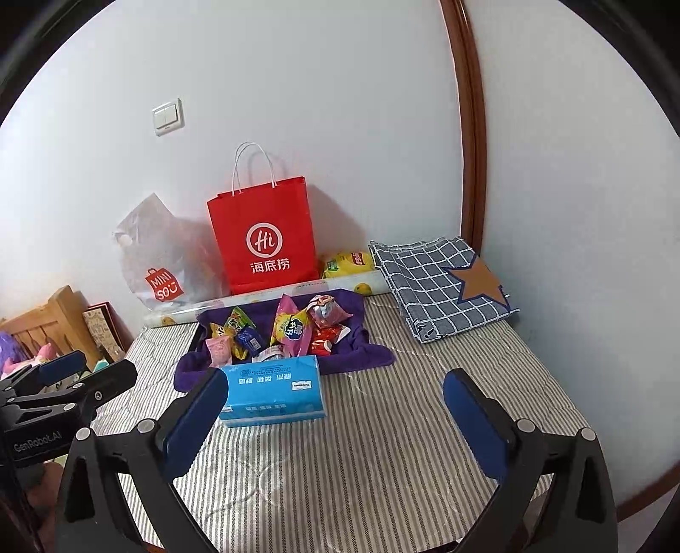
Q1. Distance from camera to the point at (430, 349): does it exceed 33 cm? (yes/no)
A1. Yes.

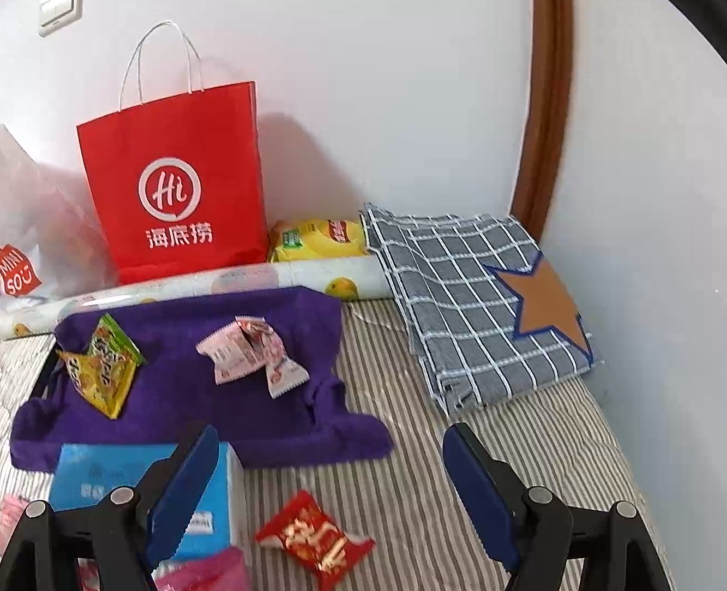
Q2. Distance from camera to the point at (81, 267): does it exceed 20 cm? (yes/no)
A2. Yes.

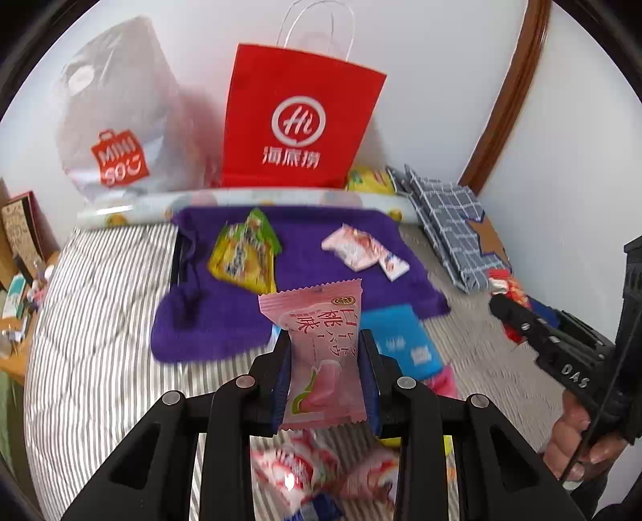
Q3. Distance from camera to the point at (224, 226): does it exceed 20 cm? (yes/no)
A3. Yes.

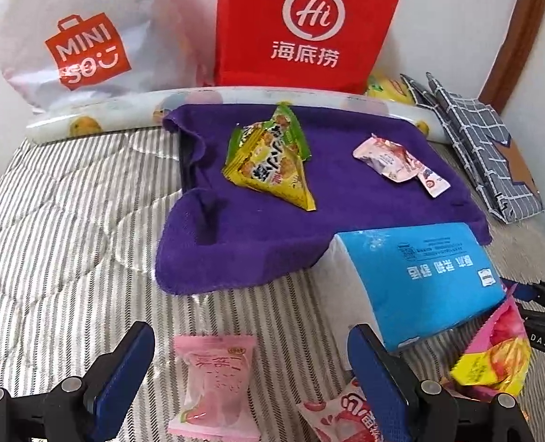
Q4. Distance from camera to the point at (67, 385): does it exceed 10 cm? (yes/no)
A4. No.

